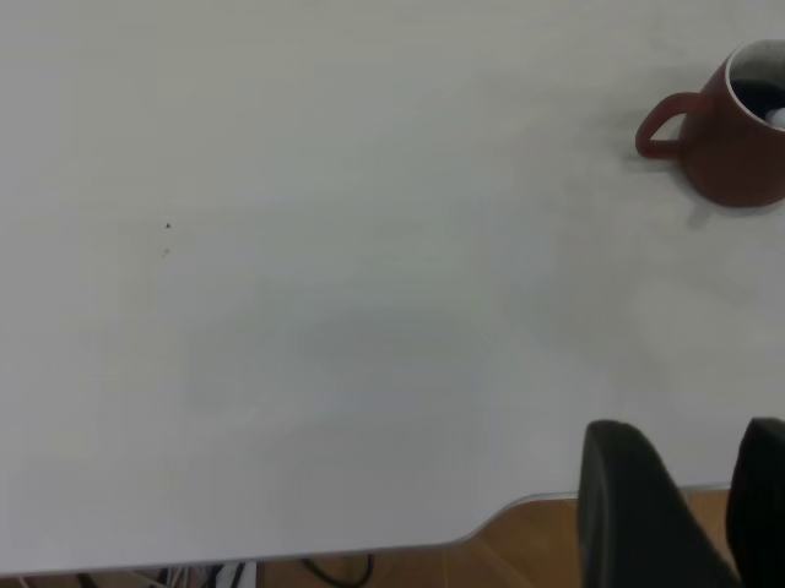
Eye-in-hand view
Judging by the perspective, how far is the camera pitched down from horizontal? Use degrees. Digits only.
64
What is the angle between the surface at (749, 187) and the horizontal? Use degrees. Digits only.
85
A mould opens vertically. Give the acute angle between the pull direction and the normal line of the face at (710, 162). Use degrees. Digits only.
88
